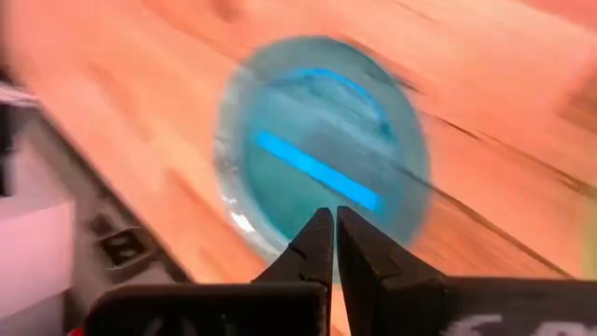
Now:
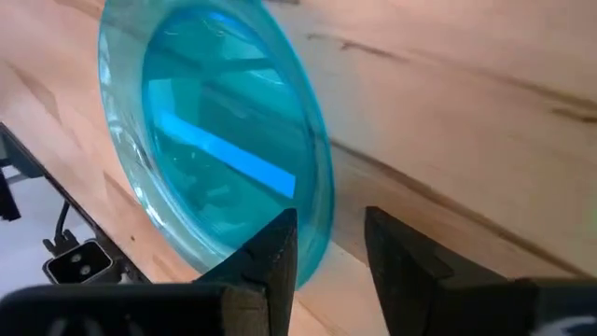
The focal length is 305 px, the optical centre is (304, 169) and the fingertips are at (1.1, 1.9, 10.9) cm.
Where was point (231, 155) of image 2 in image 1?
[324, 174]
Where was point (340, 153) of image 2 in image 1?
[432, 192]
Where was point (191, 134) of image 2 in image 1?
[288, 153]
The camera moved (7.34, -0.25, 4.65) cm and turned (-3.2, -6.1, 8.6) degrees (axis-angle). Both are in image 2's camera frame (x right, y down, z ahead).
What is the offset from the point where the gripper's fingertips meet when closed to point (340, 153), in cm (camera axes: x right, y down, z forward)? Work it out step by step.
Same point in image 1: (432, 192)
Lens distortion: small
With the camera's turn undone = (432, 192) rotated by (3.2, 6.1, -8.6) degrees = (473, 153)
Shift in x = 473 - 340 = 133 px
Pixels from centre = 473 - 304 = 169 px
Depth = (focal length * move right - pixels from centre * move ahead) / shift = (305 * 7.34 - 169 * 4.65) / 133 = (2238.7 - 785.85) / 133 = 1452.85 / 133 = 10.9 cm
Right of the camera = (x - centre x) * depth / focal length = (340 - 304) * 10.9 / 305 = 1.3 cm
Down from the camera = (y - centre y) * depth / focal length = (153 - 169) * 10.9 / 305 = -0.6 cm
Offset = (right, down, depth) - fingertips = (1.3, -0.6, 10.9) - (1.1, 1.9, 10.9) = (0.2, -2.5, 0.0) cm
Between the fingers? no
